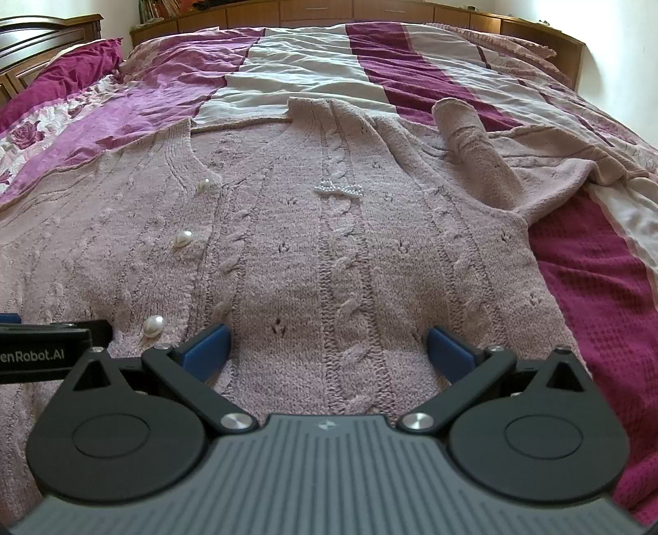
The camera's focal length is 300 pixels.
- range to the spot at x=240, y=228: 19.7cm.
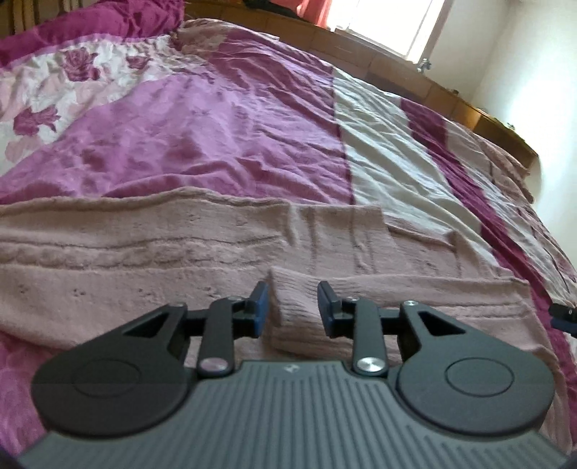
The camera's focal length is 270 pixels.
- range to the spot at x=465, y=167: 74.4cm.
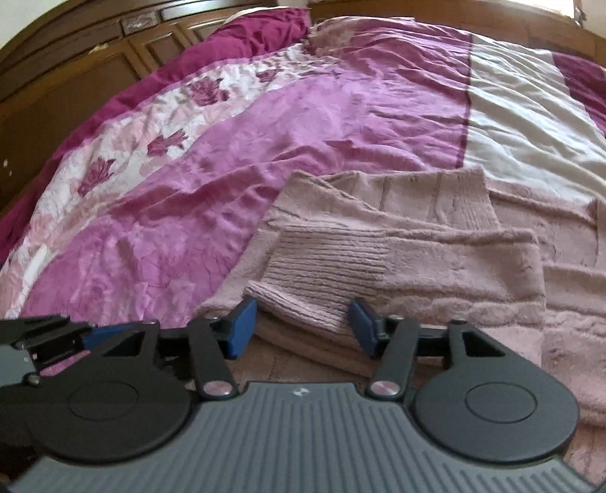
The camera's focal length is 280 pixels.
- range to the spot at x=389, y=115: 38.8cm.
